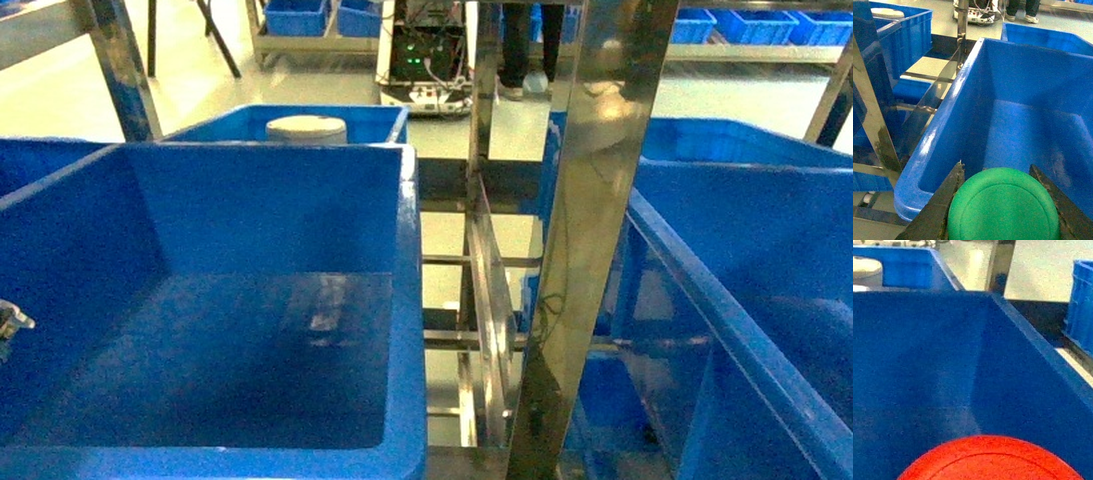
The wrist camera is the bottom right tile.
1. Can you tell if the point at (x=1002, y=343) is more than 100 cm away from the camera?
no
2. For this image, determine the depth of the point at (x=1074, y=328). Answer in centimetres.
The point at (x=1074, y=328) sits about 103.0 cm away.
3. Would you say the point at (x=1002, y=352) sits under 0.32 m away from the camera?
no
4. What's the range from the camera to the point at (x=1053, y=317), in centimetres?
Close to 107.0 cm.
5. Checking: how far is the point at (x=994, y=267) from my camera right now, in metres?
Maybe 0.980 m.
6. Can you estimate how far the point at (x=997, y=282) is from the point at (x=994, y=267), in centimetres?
Close to 3.2 cm.
